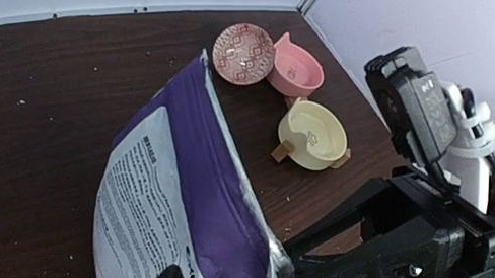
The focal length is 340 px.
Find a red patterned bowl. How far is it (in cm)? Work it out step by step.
Position in the image: (243, 49)
Edge pixels: (243, 23), (243, 84)
Size in pixels = 84 - 23 = 61 px
Real size ≈ 11.8 cm
Depth = focal length * real size / size in pixels = 340 * 11.8 / 61 = 65.8 cm
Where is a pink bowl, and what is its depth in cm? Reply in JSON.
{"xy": [296, 76], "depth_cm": 72.2}
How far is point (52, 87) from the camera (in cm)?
44.7
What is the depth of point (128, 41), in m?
0.583
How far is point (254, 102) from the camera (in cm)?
64.6
